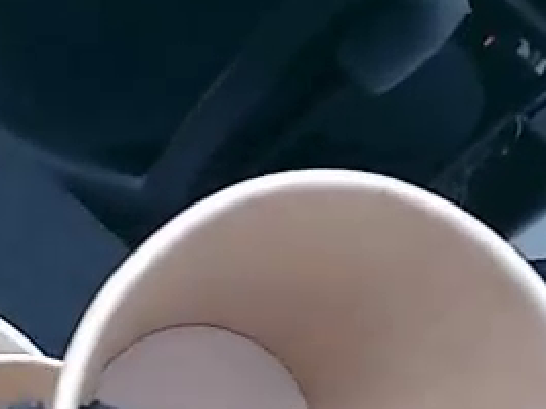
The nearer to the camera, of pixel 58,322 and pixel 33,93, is pixel 58,322.
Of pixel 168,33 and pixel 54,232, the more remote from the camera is pixel 168,33.
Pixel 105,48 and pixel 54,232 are 32.2 centimetres apart.
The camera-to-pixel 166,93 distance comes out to 73.1 centimetres.
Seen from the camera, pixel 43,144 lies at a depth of 75.6 centimetres.
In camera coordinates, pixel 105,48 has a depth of 71.8 centimetres.
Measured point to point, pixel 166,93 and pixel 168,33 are 5.0 centimetres apart.
